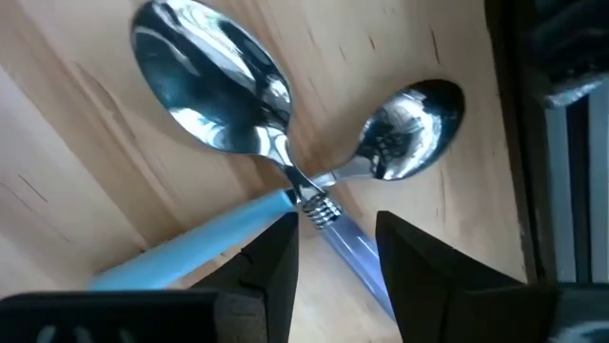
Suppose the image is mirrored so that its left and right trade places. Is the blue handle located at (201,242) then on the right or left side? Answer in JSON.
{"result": "right"}

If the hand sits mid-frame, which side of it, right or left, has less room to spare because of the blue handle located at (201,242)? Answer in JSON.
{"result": "left"}

